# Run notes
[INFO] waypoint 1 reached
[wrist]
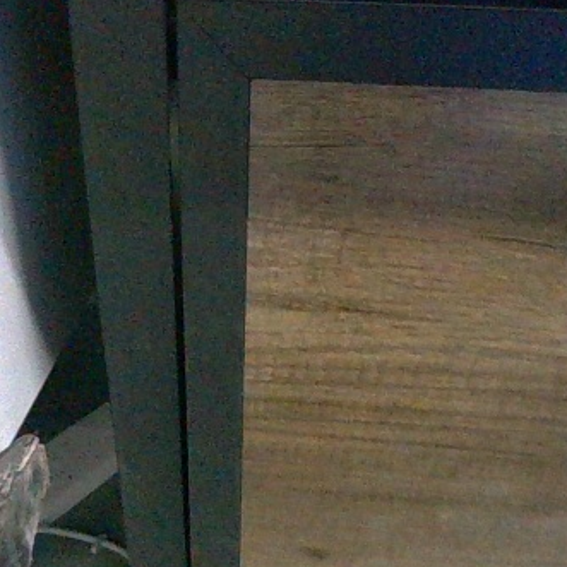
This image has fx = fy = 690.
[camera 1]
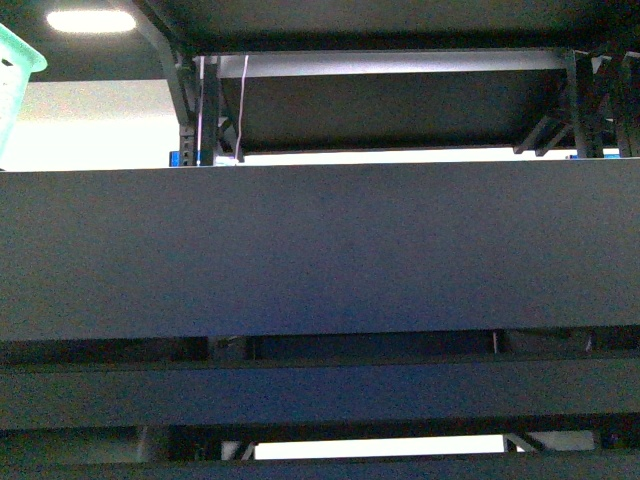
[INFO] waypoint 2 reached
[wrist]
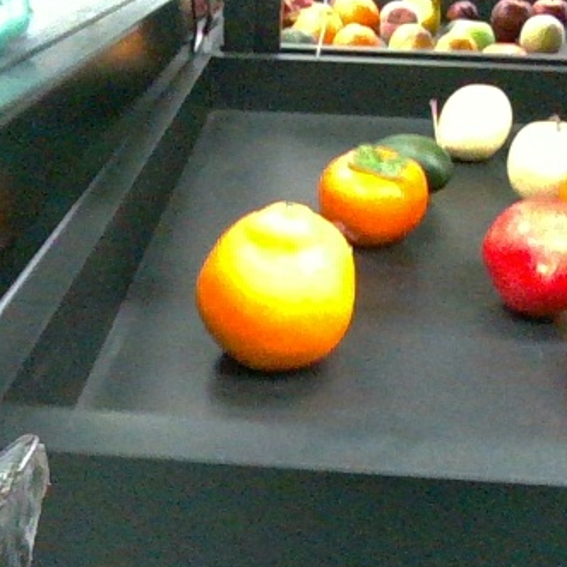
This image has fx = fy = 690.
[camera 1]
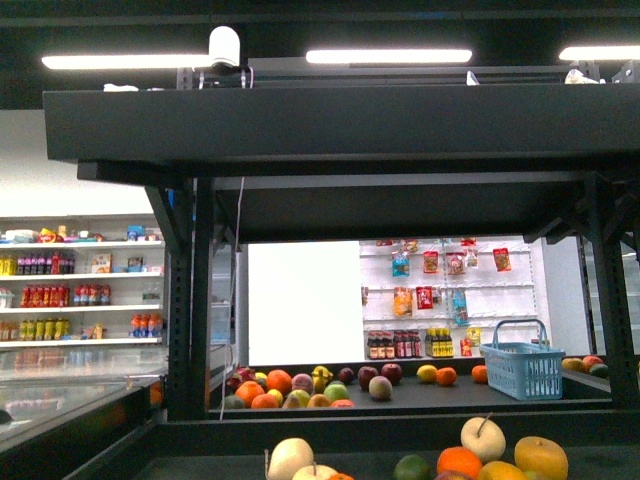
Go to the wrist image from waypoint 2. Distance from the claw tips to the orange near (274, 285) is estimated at 25 centimetres.
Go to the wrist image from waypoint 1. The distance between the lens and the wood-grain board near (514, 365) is 32 centimetres.
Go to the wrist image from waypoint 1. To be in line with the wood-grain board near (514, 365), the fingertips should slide 11 centimetres to the right.
